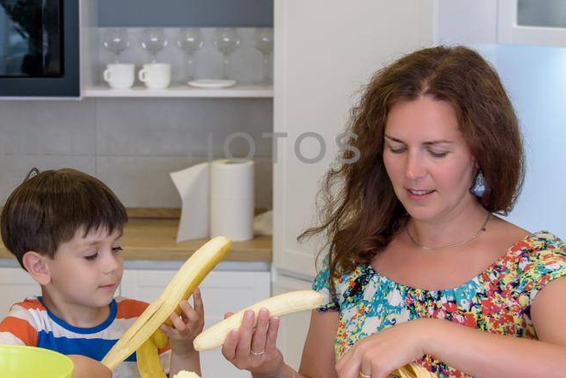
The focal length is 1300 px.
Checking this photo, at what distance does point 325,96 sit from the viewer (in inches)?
146

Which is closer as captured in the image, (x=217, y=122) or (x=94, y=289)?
(x=94, y=289)

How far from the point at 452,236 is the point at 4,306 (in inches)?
85.6

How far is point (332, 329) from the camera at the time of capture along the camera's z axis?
215 centimetres

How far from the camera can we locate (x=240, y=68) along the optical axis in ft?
14.1

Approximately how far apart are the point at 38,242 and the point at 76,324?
6.2 inches

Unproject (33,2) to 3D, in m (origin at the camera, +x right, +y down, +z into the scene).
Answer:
(-0.76, -0.57, 3.92)

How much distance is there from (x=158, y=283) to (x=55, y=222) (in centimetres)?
188

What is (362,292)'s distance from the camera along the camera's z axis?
6.91 ft

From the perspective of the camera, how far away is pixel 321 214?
11.4ft

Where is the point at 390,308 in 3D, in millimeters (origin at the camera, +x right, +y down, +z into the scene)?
(165, 184, 2057)

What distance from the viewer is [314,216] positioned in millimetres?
3740

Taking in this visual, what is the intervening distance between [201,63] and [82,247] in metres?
2.35

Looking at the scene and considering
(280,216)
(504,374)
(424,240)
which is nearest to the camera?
(504,374)

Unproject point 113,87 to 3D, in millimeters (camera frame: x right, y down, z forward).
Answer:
(-541, -324, 4126)

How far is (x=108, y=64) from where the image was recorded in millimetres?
4277

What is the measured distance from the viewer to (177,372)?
6.50ft

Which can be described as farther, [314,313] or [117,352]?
[314,313]

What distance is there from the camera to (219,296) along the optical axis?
393 centimetres

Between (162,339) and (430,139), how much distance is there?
513mm

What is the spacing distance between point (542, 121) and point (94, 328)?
6.45 ft

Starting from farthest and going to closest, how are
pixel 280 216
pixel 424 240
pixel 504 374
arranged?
1. pixel 280 216
2. pixel 424 240
3. pixel 504 374
